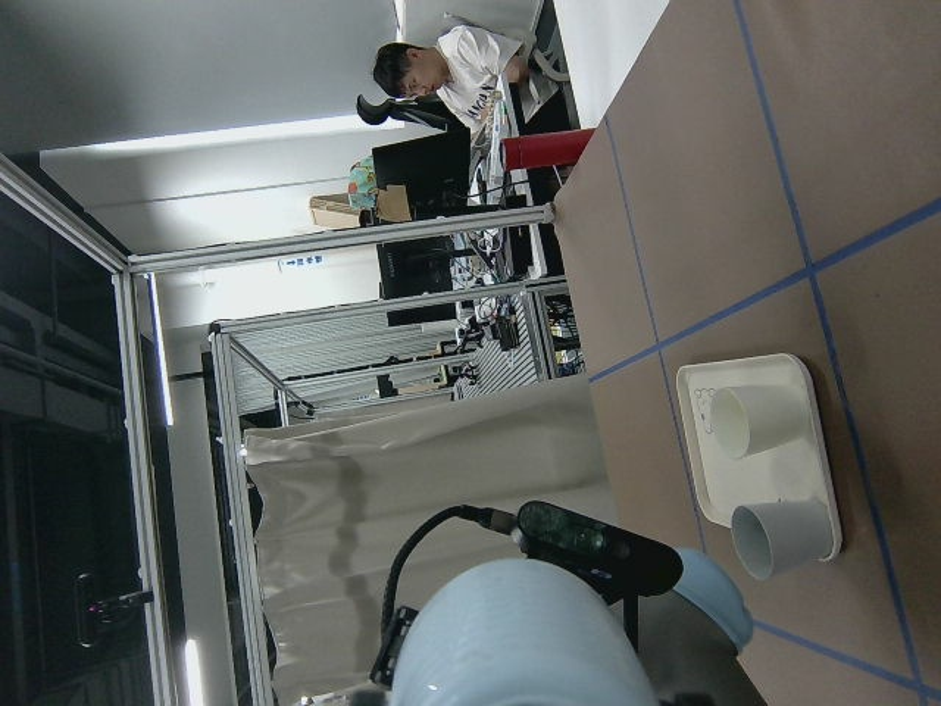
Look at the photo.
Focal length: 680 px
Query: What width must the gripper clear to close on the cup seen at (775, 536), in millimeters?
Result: 66 millimeters
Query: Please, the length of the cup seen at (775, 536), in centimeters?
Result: 9.8 centimeters
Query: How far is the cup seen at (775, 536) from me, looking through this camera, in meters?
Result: 0.681 meters
